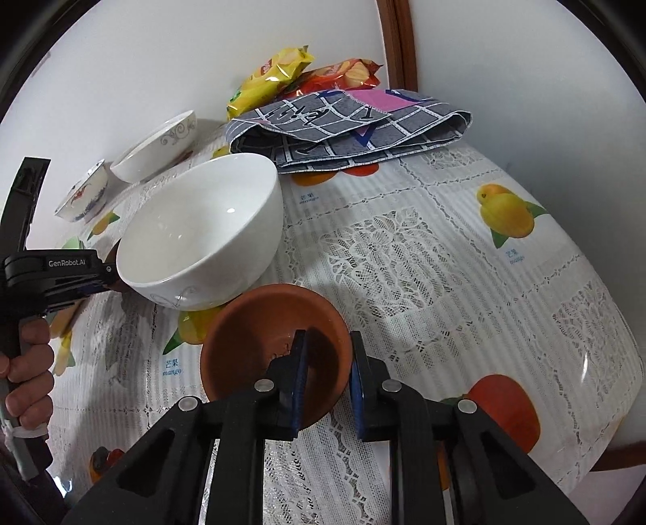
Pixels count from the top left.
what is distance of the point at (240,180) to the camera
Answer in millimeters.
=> Approximately 164mm.
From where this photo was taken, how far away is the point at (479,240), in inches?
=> Depth: 6.0in.
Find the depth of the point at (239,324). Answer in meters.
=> That's 0.116m.
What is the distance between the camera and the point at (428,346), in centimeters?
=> Maybe 12.0cm.
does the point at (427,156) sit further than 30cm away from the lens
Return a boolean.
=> False
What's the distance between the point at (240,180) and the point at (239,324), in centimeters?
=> I get 10.7cm.
